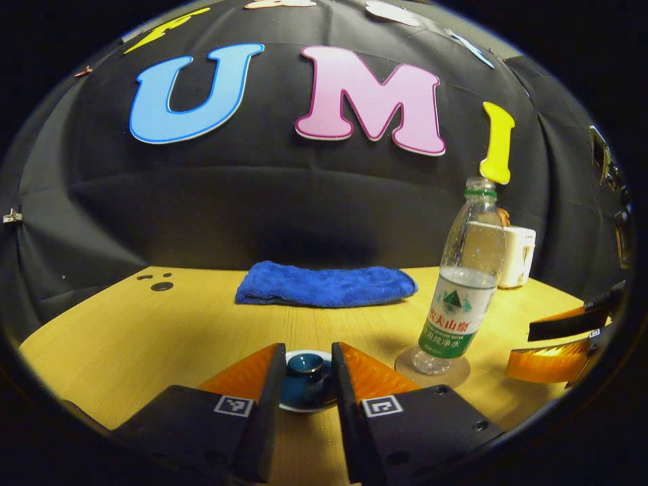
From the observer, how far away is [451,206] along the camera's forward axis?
45.8 cm

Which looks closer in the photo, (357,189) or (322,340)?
(322,340)

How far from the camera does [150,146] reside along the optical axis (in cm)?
29.4

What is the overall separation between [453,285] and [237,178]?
39.7cm

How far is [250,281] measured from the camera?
1.256 ft

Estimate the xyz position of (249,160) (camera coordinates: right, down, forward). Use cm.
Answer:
(-13.8, -17.9, 36.2)

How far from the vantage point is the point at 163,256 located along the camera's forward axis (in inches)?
17.38

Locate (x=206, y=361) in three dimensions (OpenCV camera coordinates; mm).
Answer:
(-126, 150, 176)

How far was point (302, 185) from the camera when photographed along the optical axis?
401 mm

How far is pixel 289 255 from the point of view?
47.1cm

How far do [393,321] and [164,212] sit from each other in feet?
1.70

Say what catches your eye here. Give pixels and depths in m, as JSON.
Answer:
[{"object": "teacup lid", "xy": [306, 366], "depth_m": 0.114}]

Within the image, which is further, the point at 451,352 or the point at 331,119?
the point at 331,119

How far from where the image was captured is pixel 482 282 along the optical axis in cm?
13.1

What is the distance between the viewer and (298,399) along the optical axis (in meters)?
0.09

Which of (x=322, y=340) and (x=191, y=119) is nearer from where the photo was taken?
(x=322, y=340)

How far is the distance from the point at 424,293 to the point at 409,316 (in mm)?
108

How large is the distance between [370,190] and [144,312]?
19.67 inches
